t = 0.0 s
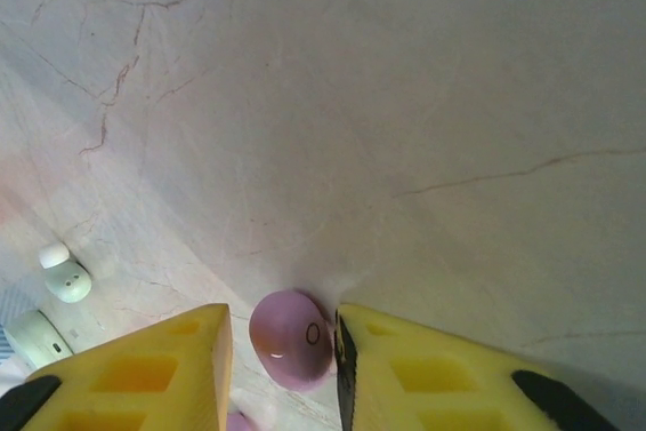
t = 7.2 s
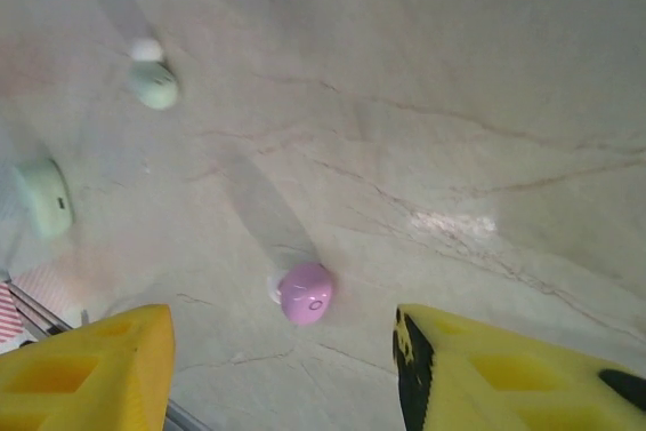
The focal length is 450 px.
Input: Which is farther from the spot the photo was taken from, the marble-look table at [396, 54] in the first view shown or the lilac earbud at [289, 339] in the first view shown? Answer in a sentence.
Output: Of the marble-look table at [396, 54] in the first view shown and the lilac earbud at [289, 339] in the first view shown, the camera is farther from the lilac earbud.
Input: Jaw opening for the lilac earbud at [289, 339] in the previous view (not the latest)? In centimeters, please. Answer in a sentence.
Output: The span of the lilac earbud at [289, 339] in the previous view (not the latest) from edge to edge is 2.0 centimeters.
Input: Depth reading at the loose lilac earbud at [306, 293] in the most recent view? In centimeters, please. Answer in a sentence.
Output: The loose lilac earbud at [306, 293] in the most recent view sits 13.8 centimeters from the camera.
